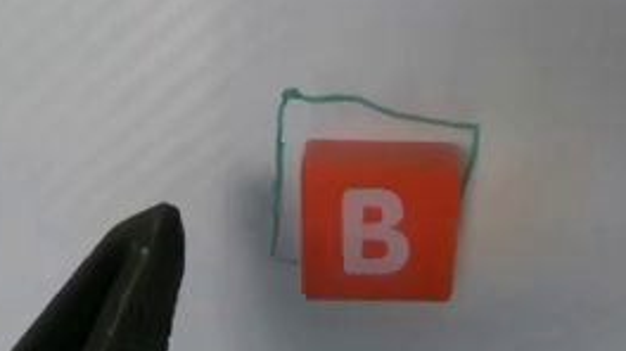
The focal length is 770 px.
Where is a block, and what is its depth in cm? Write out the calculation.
Position in the image: (378, 183)
Edge pixels: (379, 299), (382, 142)
Apparent size = √((382 − 379)² + (299 − 142)²) = 157 px
Actual size ≈ 3.1 cm
Distance from the camera = focal length × actual size ÷ apparent size = 770 × 3.1 ÷ 157 = 15.2 cm
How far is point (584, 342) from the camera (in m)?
0.176
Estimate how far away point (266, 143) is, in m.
0.155
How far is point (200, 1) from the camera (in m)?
0.144
